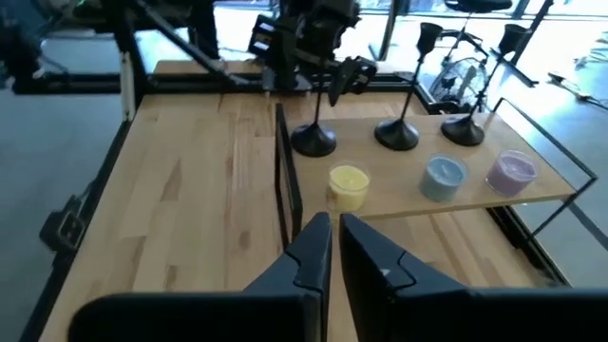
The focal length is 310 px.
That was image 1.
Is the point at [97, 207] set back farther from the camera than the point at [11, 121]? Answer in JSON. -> {"result": false}
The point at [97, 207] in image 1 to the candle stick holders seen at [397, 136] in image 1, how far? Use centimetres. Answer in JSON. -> {"result_cm": 51.2}
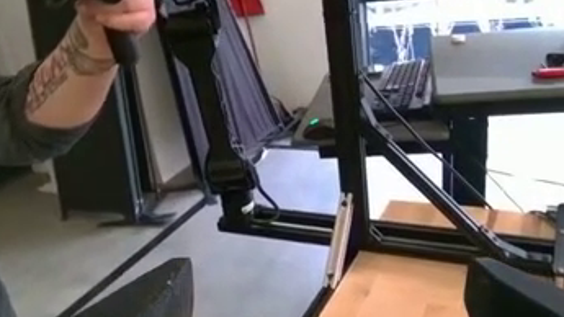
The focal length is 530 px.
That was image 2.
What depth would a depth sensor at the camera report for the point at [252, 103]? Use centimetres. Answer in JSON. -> {"result_cm": 365.8}
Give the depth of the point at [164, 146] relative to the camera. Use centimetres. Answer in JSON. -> {"result_cm": 331.2}
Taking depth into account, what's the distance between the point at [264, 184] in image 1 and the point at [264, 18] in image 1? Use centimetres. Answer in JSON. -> {"result_cm": 29.7}
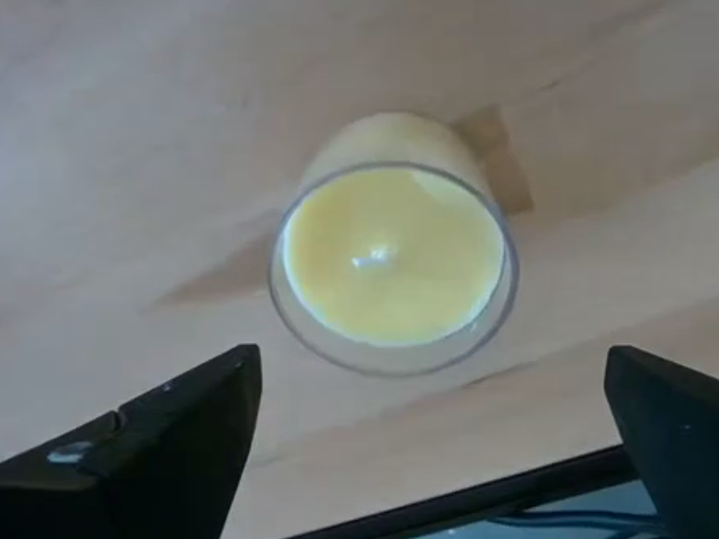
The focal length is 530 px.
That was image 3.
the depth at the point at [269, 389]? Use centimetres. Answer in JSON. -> {"result_cm": 18.2}
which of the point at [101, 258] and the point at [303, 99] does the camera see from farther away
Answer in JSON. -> {"result": "point at [101, 258]"}
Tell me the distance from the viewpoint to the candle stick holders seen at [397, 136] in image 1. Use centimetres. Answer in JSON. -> {"result_cm": 46.3}
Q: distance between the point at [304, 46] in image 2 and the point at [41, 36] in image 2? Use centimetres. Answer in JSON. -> {"result_cm": 171.3}
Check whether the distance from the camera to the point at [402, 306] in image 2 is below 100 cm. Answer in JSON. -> {"result": true}
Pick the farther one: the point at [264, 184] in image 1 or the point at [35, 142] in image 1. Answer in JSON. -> {"result": "point at [35, 142] in image 1"}
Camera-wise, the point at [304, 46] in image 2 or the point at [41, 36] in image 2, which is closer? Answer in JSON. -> {"result": "point at [41, 36] in image 2"}
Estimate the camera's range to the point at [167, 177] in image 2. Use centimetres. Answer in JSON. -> {"result_cm": 340.9}
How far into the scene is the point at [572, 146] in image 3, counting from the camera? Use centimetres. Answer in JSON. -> {"result_cm": 13.1}
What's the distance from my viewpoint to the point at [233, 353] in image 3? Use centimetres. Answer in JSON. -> {"result_cm": 9.9}
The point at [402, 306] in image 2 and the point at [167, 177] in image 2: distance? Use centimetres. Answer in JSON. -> {"result_cm": 281.9}
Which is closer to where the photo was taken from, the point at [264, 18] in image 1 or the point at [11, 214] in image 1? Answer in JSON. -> {"result": "point at [264, 18] in image 1"}
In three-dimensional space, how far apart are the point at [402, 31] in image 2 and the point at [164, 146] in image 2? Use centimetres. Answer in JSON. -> {"result_cm": 182.9}
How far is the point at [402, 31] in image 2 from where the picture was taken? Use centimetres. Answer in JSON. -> {"result_cm": 375.1}
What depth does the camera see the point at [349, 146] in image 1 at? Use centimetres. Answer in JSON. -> {"result_cm": 46.1}
